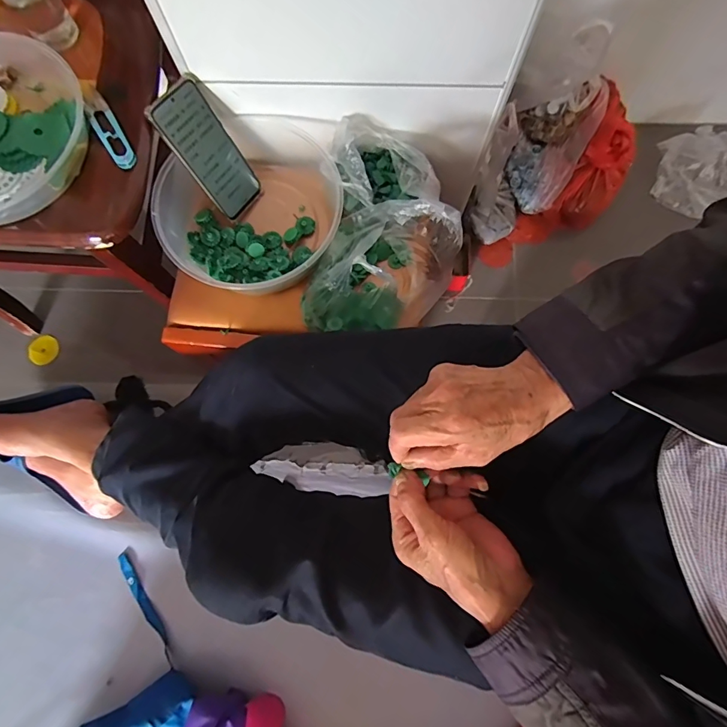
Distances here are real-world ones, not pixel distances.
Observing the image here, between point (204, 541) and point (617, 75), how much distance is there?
1118mm

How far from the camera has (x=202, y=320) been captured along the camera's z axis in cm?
61.6

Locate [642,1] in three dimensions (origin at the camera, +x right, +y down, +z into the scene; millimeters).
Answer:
(476, -619, 749)

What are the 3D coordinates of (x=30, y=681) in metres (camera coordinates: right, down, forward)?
(-0.571, 0.544, 0.751)

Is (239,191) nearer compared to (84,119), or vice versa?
(84,119)

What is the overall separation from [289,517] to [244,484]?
6.5 centimetres

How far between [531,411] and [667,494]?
0.377 ft

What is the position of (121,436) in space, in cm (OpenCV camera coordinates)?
(-32.6, 9.8, 59.0)

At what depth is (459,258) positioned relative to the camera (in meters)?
0.898

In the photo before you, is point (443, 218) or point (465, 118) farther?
point (465, 118)

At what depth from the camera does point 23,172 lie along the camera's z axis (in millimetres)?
483

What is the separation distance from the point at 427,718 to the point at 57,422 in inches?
31.14

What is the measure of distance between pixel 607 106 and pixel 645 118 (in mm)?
242

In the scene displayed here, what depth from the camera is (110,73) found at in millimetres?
524

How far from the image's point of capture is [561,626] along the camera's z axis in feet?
1.053

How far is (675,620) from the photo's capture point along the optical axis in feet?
1.041

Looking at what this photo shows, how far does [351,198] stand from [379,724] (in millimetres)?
851

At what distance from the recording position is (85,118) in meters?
0.493

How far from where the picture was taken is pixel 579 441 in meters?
0.396

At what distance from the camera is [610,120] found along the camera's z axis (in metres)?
0.809

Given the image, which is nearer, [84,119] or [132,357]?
[84,119]

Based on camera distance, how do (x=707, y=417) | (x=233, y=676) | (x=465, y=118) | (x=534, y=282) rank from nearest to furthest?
(x=707, y=417) → (x=465, y=118) → (x=233, y=676) → (x=534, y=282)

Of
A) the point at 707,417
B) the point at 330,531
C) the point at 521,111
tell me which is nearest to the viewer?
the point at 707,417
